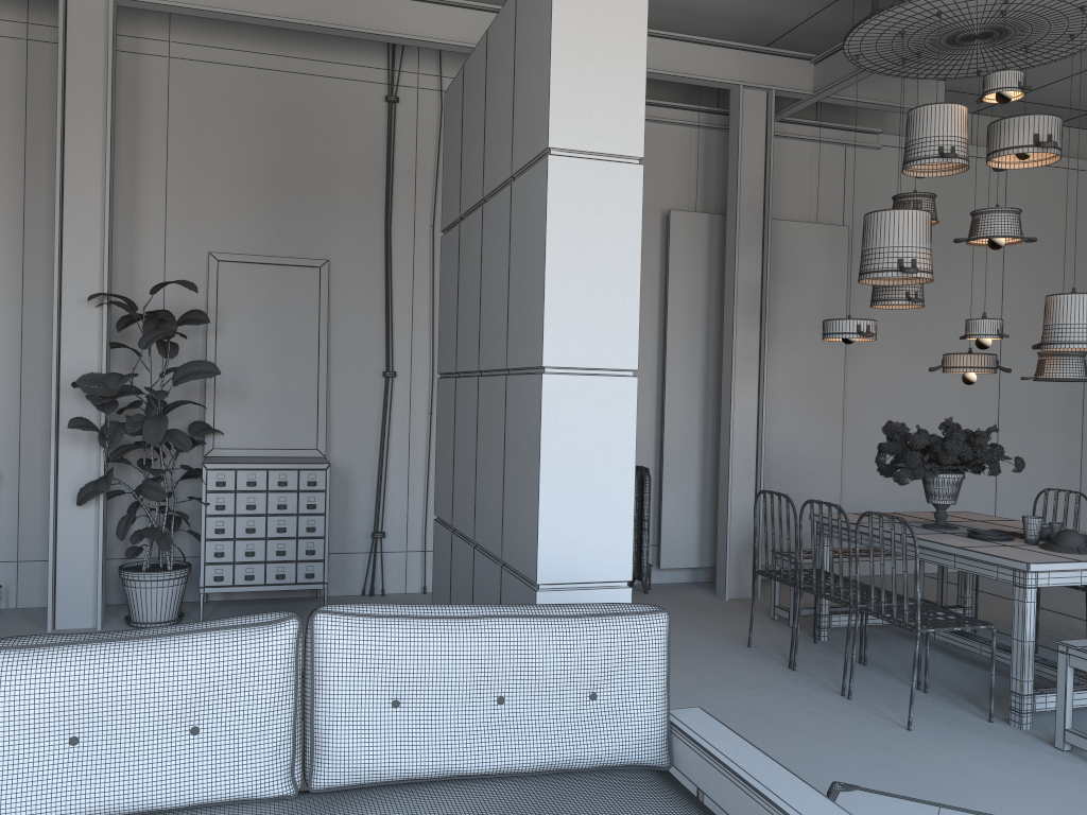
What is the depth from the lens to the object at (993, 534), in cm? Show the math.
Edges: (967, 533), (1013, 536)
Real span across the view ≈ 24.9 cm
Apparent span = √((1013 - 967)² + (536 - 533)²) = 46 px
Focal length ≈ 940 px
Distance from the camera = focal length · real span / apparent span = 940 · 24.9 / 46 = 508.8 cm
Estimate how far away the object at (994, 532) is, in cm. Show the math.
Edges: (967, 530), (1014, 534)
Real span across the view ≈ 26.8 cm
Apparent span = √((1014 - 967)² + (534 - 530)²) = 47 px
Distance from the camera = focal length · real span / apparent span = 940 · 26.8 / 47 = 536.0 cm
